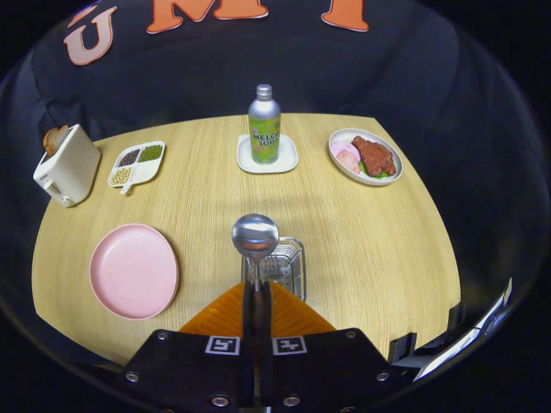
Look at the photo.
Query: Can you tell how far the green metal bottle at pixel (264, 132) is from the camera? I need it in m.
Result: The camera is 0.347 m from the green metal bottle at pixel (264, 132).
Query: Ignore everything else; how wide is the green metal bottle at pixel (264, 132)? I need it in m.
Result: Somewhere near 0.056 m.
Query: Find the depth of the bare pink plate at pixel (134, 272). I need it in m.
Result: Estimated at 0.299 m.
